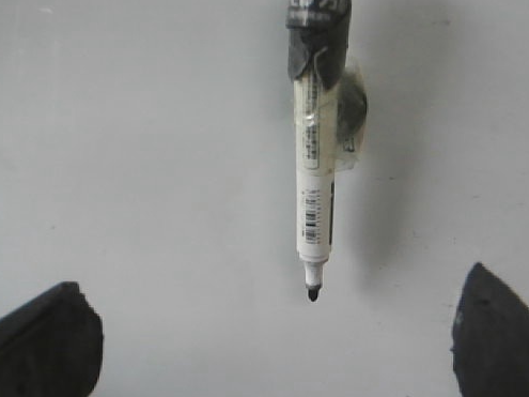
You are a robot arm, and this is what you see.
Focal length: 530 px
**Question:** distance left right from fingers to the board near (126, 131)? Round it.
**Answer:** 6 centimeters left

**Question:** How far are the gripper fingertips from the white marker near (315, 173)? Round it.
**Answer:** roughly 9 centimeters

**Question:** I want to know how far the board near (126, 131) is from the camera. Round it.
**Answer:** roughly 23 centimeters

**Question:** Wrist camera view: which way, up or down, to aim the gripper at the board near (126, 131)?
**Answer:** up

